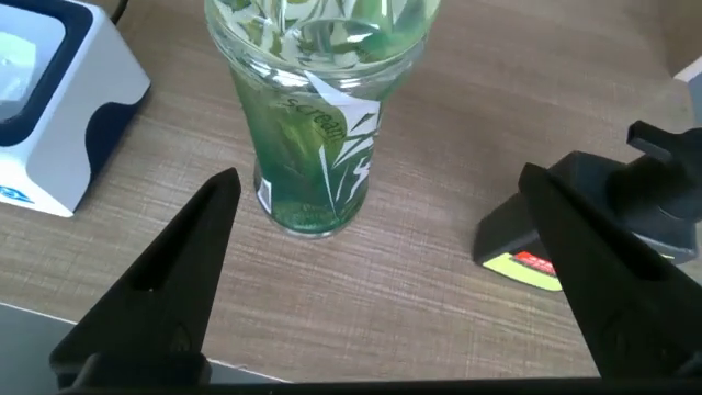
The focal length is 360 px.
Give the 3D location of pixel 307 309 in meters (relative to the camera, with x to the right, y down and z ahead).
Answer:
(-0.026, 0.069, 0.217)

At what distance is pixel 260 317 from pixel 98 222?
124 mm

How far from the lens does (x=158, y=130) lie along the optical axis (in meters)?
0.26

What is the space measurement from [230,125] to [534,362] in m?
0.26

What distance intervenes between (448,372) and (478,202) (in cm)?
12.1

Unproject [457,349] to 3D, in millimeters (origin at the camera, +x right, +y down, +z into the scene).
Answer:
(67, 96, 221)

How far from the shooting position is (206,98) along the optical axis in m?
0.27

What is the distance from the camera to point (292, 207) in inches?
7.90

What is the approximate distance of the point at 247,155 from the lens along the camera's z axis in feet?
0.84

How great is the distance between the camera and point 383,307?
22.4 centimetres

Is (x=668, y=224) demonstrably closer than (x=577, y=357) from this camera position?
Yes

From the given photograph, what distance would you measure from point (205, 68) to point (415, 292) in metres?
0.23

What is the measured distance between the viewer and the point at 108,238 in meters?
0.23

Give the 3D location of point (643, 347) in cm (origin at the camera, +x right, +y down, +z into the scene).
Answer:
(6.0, 3.1, 7.2)

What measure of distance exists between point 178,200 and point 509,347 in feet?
0.78

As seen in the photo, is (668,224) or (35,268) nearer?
(668,224)

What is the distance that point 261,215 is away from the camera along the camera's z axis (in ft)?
0.78

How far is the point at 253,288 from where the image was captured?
21.8cm

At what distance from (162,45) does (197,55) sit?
0.03m

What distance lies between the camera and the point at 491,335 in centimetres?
22.7

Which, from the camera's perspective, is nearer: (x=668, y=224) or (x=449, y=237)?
(x=668, y=224)
